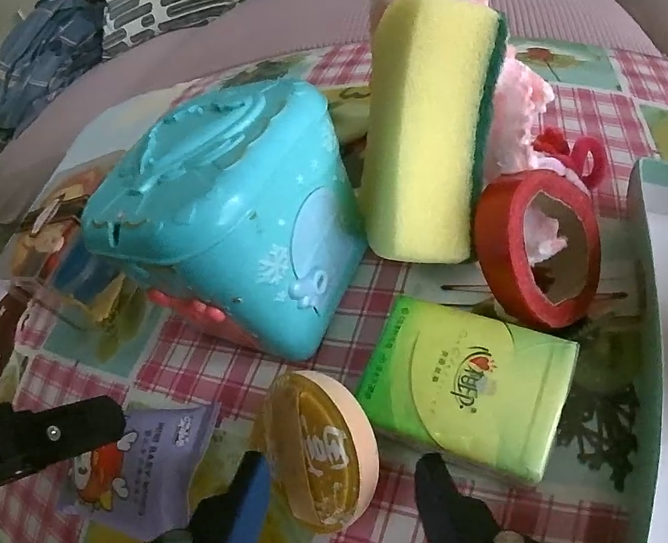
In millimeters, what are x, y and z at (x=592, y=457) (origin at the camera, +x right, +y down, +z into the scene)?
(85, 56, 104)

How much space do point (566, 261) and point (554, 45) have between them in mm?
237

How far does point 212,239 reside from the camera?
0.333ft

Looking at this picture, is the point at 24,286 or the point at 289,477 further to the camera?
the point at 24,286

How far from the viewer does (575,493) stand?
100 millimetres

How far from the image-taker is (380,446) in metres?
0.130

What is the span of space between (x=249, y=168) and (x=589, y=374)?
128 mm

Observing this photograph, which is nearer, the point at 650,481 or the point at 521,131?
the point at 650,481

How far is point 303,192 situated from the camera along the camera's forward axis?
0.128 meters

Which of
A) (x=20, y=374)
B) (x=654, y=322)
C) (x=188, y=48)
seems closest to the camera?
(x=654, y=322)

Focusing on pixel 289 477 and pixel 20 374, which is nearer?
pixel 289 477

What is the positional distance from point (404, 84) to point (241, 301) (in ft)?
0.271

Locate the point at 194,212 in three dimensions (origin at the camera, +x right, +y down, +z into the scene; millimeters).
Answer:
(-35, -16, 99)

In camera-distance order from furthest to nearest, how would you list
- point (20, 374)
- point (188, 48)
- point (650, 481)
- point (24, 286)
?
point (188, 48)
point (20, 374)
point (24, 286)
point (650, 481)

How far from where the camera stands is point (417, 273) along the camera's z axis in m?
0.170

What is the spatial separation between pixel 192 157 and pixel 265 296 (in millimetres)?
48

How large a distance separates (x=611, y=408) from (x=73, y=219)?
0.260 m

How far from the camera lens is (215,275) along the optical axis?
0.364ft

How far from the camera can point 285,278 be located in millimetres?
130

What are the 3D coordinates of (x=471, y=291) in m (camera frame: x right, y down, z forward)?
(0.054, 0.007, 0.156)

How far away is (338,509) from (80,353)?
19.5 cm

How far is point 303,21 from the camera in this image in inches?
18.33

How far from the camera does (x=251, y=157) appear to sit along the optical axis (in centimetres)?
10.8
